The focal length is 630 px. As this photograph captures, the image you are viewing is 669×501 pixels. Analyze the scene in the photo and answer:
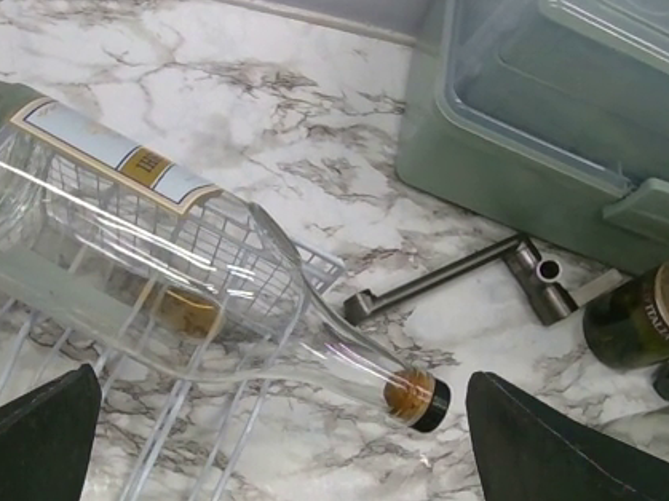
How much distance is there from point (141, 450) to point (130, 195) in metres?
0.204

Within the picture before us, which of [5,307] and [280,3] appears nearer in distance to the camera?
[5,307]

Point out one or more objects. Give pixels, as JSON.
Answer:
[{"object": "clear glass bottle", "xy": [114, 236]}]

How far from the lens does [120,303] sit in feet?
0.937

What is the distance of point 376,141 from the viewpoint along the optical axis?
580 millimetres

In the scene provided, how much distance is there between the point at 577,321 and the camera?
57.4cm

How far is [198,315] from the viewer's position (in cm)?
29.5

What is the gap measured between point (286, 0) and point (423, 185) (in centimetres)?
22.3

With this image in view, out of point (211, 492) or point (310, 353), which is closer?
point (310, 353)

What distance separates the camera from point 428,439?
47.2 centimetres

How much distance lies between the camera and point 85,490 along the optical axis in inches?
14.65

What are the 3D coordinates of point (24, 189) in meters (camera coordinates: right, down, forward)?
(-0.131, -0.026, 0.261)

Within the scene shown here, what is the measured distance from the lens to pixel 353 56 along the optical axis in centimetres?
61.5

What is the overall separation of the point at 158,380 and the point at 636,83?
378mm

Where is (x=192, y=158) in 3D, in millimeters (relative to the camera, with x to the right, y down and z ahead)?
(-114, -73, 504)

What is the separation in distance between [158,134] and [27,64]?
0.367ft

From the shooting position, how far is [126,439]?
395 millimetres
